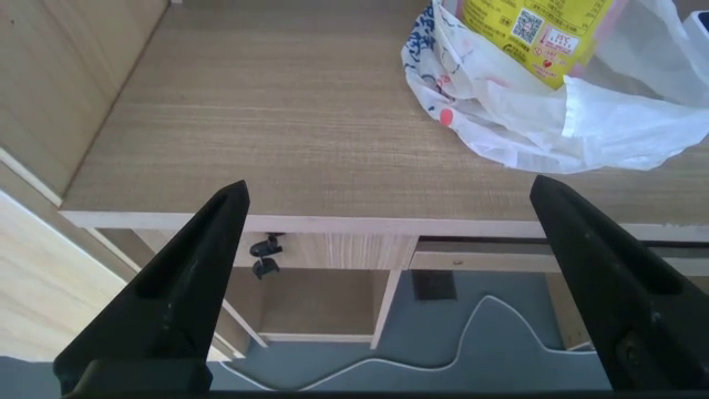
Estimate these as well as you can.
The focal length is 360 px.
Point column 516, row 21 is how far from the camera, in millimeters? 302
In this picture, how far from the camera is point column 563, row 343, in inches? 35.6
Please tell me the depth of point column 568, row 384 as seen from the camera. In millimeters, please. 860
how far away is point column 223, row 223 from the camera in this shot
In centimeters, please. 10.4
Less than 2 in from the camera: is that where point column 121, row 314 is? Nope
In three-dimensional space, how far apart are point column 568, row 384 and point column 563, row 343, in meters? 0.094
